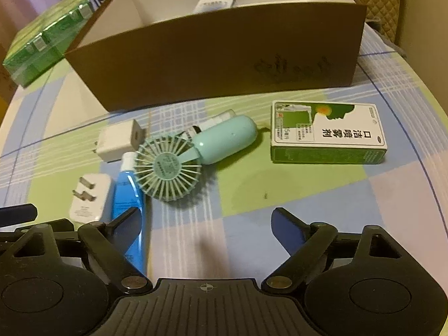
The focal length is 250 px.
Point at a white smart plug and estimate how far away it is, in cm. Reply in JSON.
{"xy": [89, 197], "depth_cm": 23.7}
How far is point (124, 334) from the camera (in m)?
0.038
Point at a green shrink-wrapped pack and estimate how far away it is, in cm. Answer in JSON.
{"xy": [44, 38], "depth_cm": 43.8}
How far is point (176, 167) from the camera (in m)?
0.219
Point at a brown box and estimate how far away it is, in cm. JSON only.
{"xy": [214, 64], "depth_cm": 26.0}
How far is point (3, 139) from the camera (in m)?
0.414
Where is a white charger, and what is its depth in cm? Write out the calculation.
Position in the image: (117, 140)
Edges: (95, 153), (141, 127)
Size in the image = √((141 - 95)² + (153 - 127)²) = 53 px
Actual size ≈ 6.5 cm
Distance from the camera = focal length × actual size / size in the image = 250 × 6.5 / 53 = 30.7 cm
